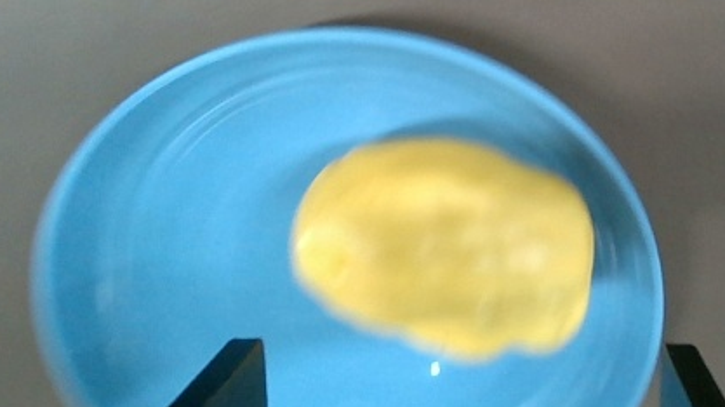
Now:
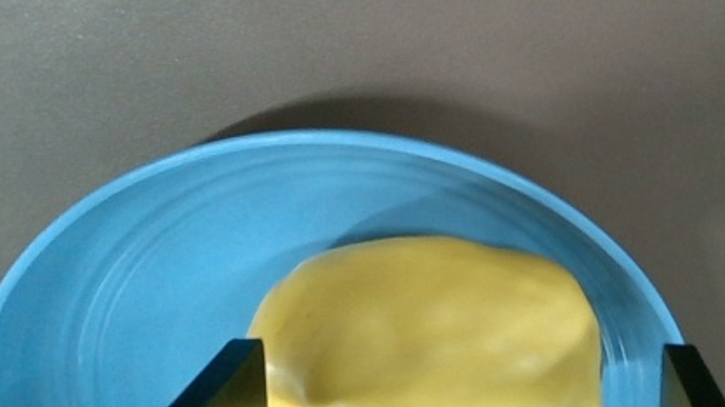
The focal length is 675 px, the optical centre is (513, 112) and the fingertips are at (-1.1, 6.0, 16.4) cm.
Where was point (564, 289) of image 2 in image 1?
[571, 199]
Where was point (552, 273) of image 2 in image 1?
[563, 188]
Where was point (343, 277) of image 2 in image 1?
[392, 160]
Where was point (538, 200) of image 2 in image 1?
[561, 124]
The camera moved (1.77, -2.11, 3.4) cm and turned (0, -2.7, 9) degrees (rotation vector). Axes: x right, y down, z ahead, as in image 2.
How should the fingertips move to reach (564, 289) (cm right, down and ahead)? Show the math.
Same point in image 1: (571, 199)
Lens distortion: small
With the camera's turn undone = (571, 199) rotated by (0, 2.7, -9) degrees = (616, 187)
Parallax in y = 187 - 289 = -102 px
Pixels from centre = 187 - 112 = 75 px
Depth = (focal length · move down - pixels from centre · move ahead) / parallax = (675 · (-2.11) - 75 · 3.4) / (-102) = (-1424.25 - 255) / (-102) = -1679.25 / (-102) = 16.5 cm
Right of the camera = (x - centre x) · depth / focal length = (564 - 513) · 16.5 / 675 = 1.2 cm
Down from the camera = (y - centre y) · depth / focal length = (289 - 112) · 16.5 / 675 = 4.3 cm
From the fingertips = (right, down, depth) - fingertips = (1.2, 4.3, 16.5) - (-1.1, 6.0, 16.4) = (2.3, -1.7, 0.1) cm
If I closed now, would that point be between the fingertips? maybe
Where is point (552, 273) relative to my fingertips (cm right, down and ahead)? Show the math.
Same point in image 1: (563, 188)
Lens distortion: small
With the camera's turn undone = (563, 188) rotated by (0, 2.7, -9) degrees = (606, 177)
Parallax in y = 177 - 273 = -96 px
Pixels from centre = 177 - 112 = 65 px
Depth = (focal length · move down - pixels from centre · move ahead) / parallax = (675 · (-2.11) - 65 · 3.4) / (-96) = (-1424.25 - 221) / (-96) = -1645.25 / (-96) = 17.1 cm
Right of the camera = (x - centre x) · depth / focal length = (552 - 513) · 17.1 / 675 = 1.0 cm
Down from the camera = (y - centre y) · depth / focal length = (273 - 112) · 17.1 / 675 = 4.1 cm
From the fingertips = (right, down, depth) - fingertips = (1.0, 4.1, 17.1) - (-1.1, 6.0, 16.4) = (2.1, -1.9, 0.7) cm
If I closed now, would that point be between the fingertips? maybe
